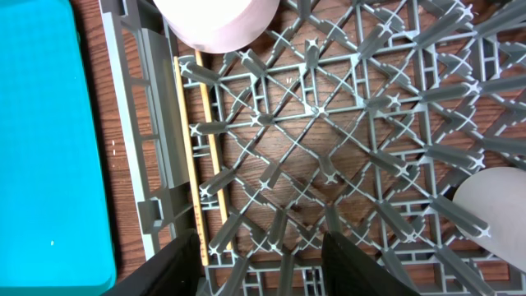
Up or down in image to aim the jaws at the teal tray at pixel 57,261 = down
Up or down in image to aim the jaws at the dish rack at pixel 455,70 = up
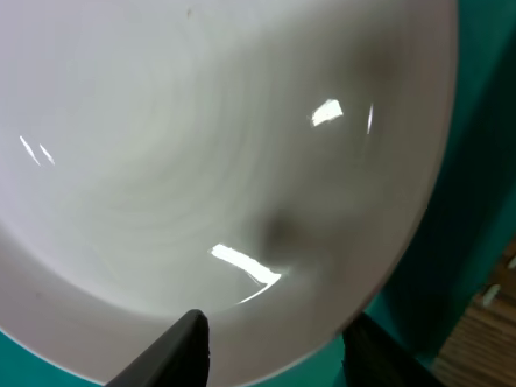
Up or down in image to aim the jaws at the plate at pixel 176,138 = up
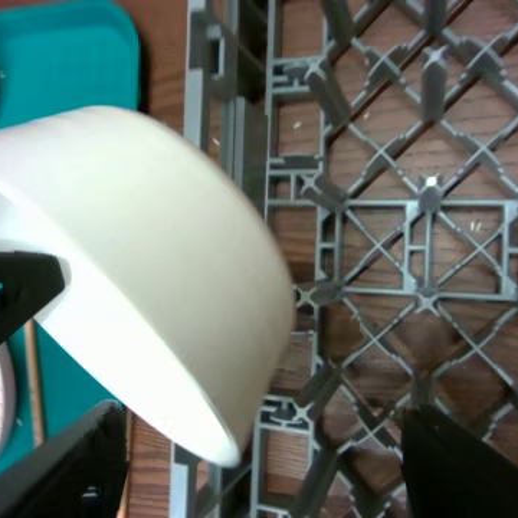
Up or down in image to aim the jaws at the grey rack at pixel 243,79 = up
